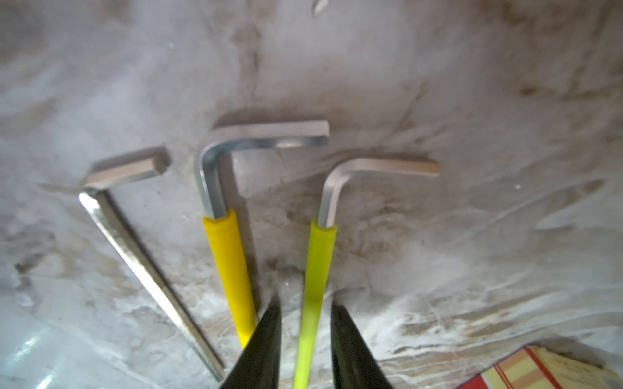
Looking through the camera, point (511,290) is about 92 millimeters away.
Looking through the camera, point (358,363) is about 64 millimeters away.
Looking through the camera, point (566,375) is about 104 millimeters away.
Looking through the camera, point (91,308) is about 93 millimeters away.
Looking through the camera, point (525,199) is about 71 millimeters away.
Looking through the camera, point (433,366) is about 123 millimeters away.
